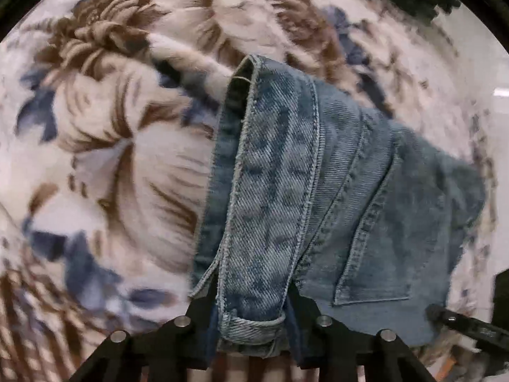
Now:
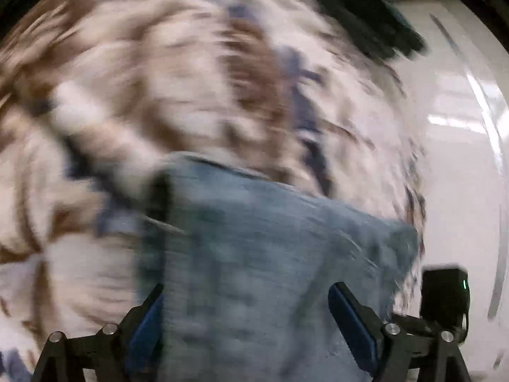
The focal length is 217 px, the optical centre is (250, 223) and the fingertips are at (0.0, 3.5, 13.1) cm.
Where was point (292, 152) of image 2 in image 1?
[347, 80]
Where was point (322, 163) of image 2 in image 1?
[380, 94]
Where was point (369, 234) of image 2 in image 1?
[433, 154]
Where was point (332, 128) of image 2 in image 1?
[384, 67]
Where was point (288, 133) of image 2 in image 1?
[340, 65]
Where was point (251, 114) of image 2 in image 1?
[305, 49]
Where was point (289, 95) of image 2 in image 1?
[337, 39]
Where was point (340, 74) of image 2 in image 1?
[384, 27]
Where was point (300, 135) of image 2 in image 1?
[352, 67]
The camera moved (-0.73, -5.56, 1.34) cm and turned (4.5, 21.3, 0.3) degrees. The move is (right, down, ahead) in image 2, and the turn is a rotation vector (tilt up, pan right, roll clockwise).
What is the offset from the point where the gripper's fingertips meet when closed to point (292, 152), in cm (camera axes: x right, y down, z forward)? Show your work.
Same point in image 1: (347, 80)
Lens distortion: too large to triangulate
Estimated depth ≈ 15.6 cm
Right of the camera ≈ 3.2 cm
Down from the camera ≈ -5.4 cm
From the fingertips = (right, down, depth) - fingertips = (3.2, -5.4, 15.6) - (0.0, 3.5, 13.1) = (3.2, -8.9, 2.5) cm
If I closed now, would that point be between the fingertips? no
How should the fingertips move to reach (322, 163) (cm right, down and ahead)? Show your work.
Same point in image 1: (380, 94)
Lens distortion: too large to triangulate
Estimated depth ≈ 17.6 cm
Right of the camera ≈ 6.3 cm
Down from the camera ≈ -5.2 cm
From the fingertips = (right, down, depth) - fingertips = (6.3, -5.2, 17.6) - (0.0, 3.5, 13.1) = (6.3, -8.7, 4.5) cm
If I closed now, would that point be between the fingertips? no
